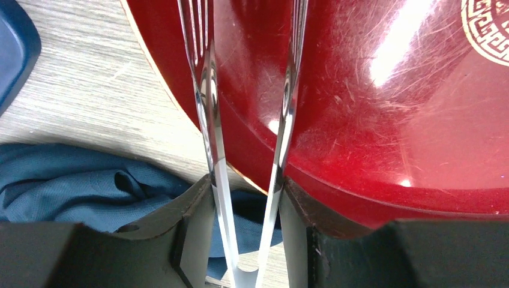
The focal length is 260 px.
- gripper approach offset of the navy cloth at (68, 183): 0.9 in
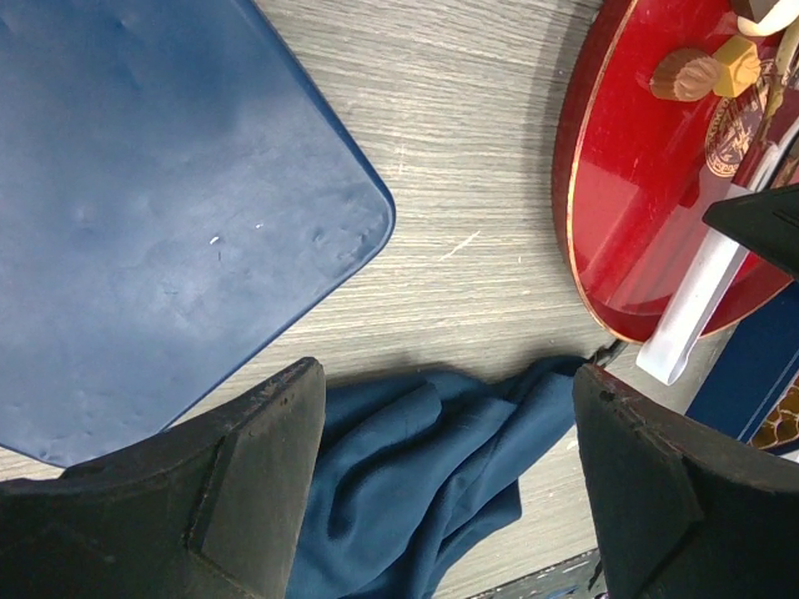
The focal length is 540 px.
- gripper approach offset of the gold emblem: 8.1 in
